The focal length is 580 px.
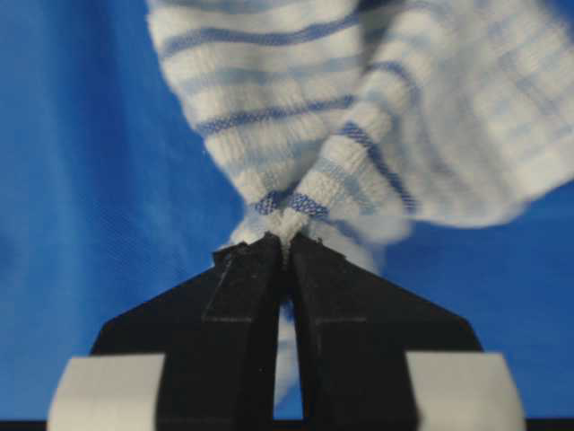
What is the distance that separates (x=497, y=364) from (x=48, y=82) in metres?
0.207

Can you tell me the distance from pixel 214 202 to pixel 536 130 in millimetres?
127

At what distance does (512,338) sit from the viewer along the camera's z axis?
24.5cm

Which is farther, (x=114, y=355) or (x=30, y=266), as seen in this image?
(x=30, y=266)

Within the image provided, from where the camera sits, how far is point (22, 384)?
24.3 cm

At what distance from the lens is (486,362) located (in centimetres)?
7.9

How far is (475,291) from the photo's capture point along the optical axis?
0.796 ft

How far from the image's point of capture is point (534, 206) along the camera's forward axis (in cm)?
23.8

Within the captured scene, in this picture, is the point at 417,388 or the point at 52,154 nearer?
the point at 417,388

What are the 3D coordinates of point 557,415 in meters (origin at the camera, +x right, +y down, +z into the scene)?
(0.115, 0.080, 0.245)

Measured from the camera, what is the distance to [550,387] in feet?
0.803

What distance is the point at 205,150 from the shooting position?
0.767 feet

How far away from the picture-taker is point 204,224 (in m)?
0.238

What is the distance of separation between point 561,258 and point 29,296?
0.221 metres

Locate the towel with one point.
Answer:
[377,118]

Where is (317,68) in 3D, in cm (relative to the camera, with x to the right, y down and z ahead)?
(1.1, -5.2, 19.7)
